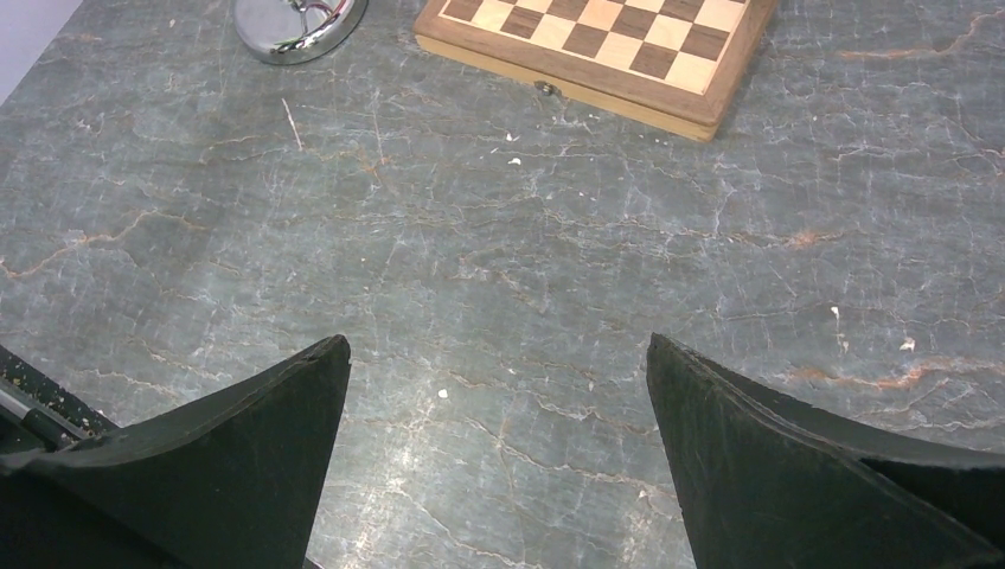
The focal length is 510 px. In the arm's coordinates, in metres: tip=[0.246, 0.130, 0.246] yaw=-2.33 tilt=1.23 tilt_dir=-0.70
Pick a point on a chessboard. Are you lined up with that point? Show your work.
Chessboard: pixel (647, 58)
Where the gripper would land, going straight down: (560, 418)
Error right in the picture ≈ 0.087 m
Error up in the picture ≈ 0.281 m
Picture right, in the arm's axes = (cos(yaw), sin(yaw)) = (cos(-2.33), sin(-2.33)) = (-0.688, -0.725)
Picture up, in the arm's axes = (-sin(yaw), cos(yaw)) = (0.725, -0.688)
Move = error right × picture right + error up × picture up = 0.087 × (-0.688, -0.725) + 0.281 × (0.725, -0.688) = (0.144, -0.256) m
Target = tip + move = (0.246, 0.130) + (0.144, -0.256) = (0.390, -0.126) m
Length of the move = √(0.144² + (-0.256)²) = 0.294 m
Lined up (within 0.02 m)? 0.294 ≥ 0.02, so no
